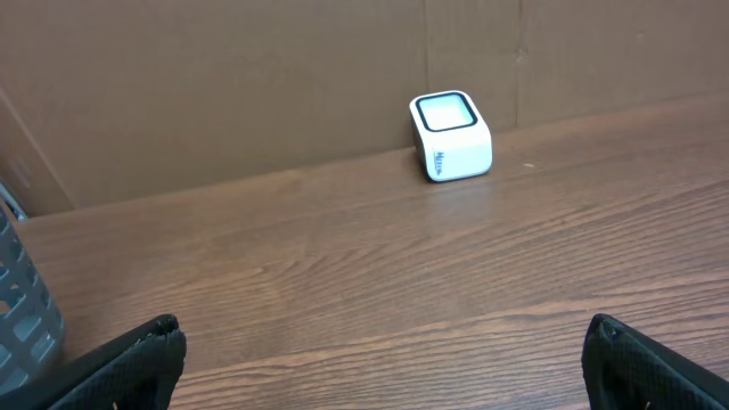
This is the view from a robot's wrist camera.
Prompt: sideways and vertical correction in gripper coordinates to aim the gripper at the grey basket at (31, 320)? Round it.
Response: Shift 24 cm left and 12 cm down.

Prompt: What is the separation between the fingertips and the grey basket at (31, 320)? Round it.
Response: Estimated at 30 cm.

